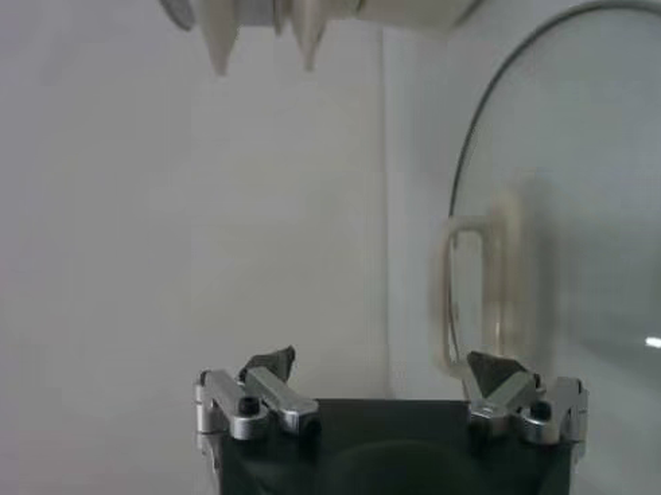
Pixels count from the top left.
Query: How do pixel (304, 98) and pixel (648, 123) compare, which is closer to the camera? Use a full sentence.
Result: From the camera's viewpoint, the closer of pixel (304, 98) and pixel (648, 123) is pixel (648, 123).
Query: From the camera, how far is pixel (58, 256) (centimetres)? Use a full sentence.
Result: Along the camera's viewing axis, pixel (58, 256) is 63.2 cm out.
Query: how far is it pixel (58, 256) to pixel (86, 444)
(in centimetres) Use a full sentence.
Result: From pixel (58, 256) to pixel (86, 444) it is 27.6 cm.
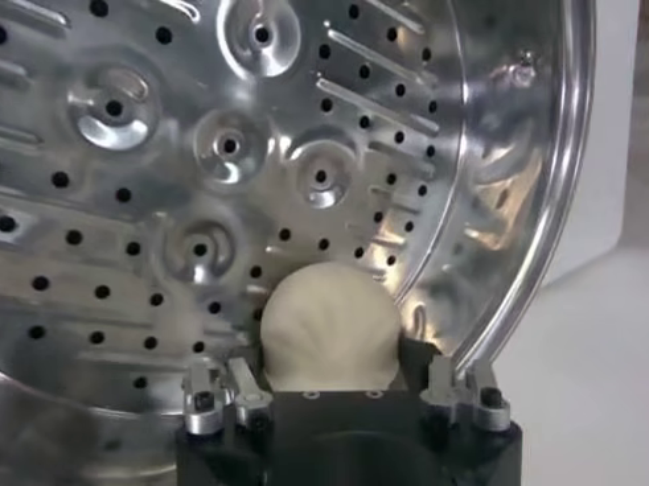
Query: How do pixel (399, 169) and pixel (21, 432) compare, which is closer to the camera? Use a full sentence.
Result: From the camera's viewpoint, the closer of pixel (399, 169) and pixel (21, 432) is pixel (21, 432).
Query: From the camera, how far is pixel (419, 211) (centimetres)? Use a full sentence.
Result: Along the camera's viewing axis, pixel (419, 211) is 25.6 cm out.
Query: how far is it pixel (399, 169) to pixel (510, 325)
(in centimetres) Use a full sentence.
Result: From pixel (399, 169) to pixel (510, 325) it is 9.9 cm.
